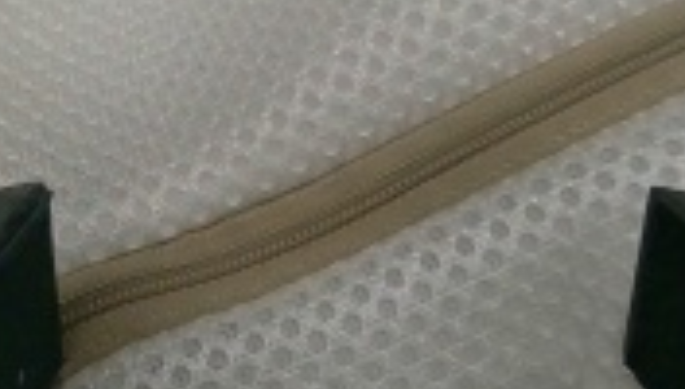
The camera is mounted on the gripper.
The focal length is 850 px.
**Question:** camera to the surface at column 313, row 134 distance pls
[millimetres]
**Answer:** 115 mm

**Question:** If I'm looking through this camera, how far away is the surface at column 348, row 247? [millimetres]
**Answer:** 106 mm

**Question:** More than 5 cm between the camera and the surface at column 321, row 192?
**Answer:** yes

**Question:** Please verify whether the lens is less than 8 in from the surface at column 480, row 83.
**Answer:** yes

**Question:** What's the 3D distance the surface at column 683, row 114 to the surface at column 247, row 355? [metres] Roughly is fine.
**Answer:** 0.07 m

